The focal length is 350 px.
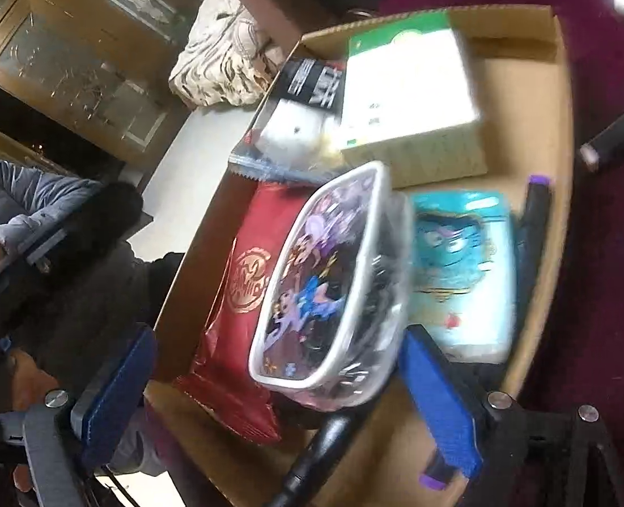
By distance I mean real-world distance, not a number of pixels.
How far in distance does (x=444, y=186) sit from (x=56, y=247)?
0.579 ft

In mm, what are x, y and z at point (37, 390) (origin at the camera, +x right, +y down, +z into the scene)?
(-141, 76, 131)

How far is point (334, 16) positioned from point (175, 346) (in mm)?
1315

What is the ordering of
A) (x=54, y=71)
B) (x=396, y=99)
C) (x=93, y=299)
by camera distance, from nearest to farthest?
(x=396, y=99) → (x=93, y=299) → (x=54, y=71)

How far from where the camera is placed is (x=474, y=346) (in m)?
0.110

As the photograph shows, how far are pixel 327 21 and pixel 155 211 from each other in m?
1.843

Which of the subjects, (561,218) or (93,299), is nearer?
(561,218)

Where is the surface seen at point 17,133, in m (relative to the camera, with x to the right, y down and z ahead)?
(-2.239, -0.898, 1.831)

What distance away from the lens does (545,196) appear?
0.129 meters

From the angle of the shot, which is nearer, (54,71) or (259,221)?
(259,221)

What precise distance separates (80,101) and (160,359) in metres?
2.800

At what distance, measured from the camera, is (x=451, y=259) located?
12.9cm

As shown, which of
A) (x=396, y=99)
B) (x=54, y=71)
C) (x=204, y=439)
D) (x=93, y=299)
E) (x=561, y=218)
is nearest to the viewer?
(x=561, y=218)

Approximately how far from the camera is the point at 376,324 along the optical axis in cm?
11.4

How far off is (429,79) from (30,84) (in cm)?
291.4

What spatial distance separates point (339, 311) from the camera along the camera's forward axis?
4.60 inches

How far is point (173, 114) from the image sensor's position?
2.621m

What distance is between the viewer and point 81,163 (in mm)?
2340

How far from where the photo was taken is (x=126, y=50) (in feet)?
7.085

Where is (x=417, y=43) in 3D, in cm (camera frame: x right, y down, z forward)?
(6.1, -11.4, 16.1)

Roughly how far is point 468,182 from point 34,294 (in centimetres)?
19.4

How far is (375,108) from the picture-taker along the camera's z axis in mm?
162

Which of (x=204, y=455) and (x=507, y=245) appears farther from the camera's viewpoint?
(x=204, y=455)
